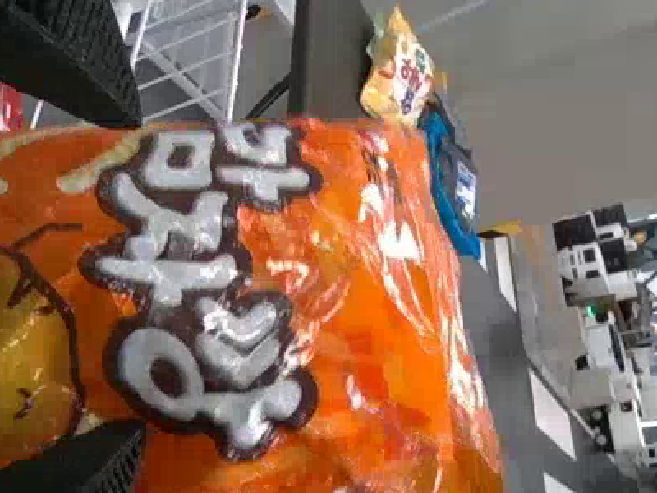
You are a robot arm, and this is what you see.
**Question:** Estimate how far from the lens the surface at (9, 69) is.
**Answer:** 0.14 m

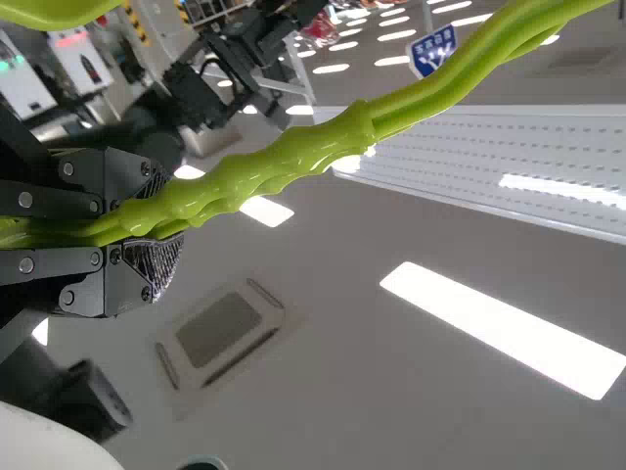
**Question:** Estimate how far from the lens the surface at (624, 368) is.
**Answer:** 1.45 m

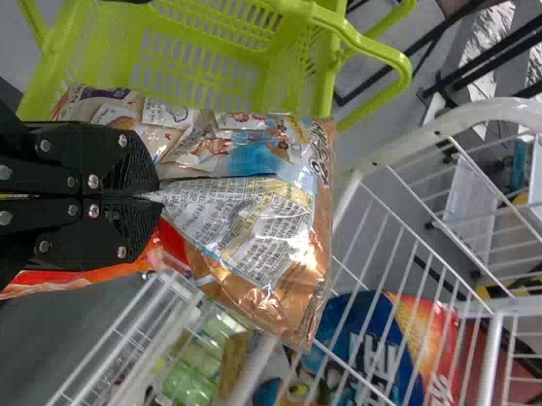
**Question:** Estimate how far from the lens the surface at (359, 405) is.
**Answer:** 0.35 m

